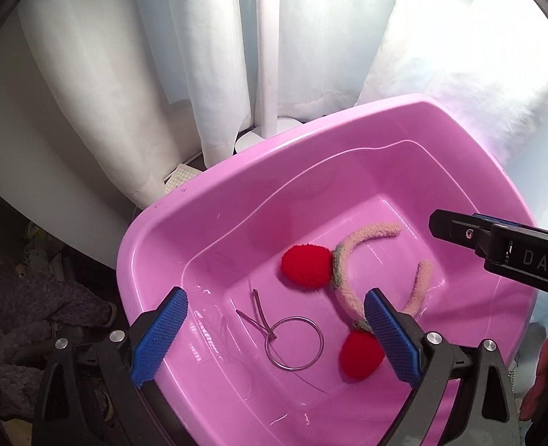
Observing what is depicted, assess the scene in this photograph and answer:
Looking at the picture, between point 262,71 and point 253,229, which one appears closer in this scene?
point 253,229

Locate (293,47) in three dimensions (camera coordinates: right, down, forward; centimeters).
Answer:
(2.5, -23.7, 23.9)

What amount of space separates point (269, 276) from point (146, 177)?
22.1 centimetres

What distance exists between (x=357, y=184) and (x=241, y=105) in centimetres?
19.1

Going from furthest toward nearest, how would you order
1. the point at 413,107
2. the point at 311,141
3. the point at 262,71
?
the point at 262,71
the point at 413,107
the point at 311,141

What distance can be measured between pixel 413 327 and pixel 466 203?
24.7 cm

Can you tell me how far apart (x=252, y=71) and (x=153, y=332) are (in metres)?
0.321

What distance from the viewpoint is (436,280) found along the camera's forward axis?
284 millimetres

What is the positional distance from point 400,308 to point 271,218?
226 millimetres

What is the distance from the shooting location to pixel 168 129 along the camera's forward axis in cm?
31.0

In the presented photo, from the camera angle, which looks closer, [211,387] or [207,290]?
[211,387]

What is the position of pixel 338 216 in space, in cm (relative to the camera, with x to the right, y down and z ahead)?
(9.5, -0.9, 32.4)

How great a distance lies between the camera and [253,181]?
0.161 metres

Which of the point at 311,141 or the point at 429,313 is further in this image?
the point at 429,313

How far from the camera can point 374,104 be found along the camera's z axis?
17.8 centimetres

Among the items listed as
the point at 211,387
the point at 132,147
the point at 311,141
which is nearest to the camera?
the point at 211,387

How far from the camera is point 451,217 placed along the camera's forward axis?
0.107 meters

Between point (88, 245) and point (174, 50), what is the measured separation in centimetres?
40.0

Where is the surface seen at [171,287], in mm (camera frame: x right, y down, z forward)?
(-75, 46, 148)

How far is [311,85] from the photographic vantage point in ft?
1.037

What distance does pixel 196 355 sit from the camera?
4.87 inches

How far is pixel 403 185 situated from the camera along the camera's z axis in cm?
30.2

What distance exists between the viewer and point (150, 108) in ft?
0.843
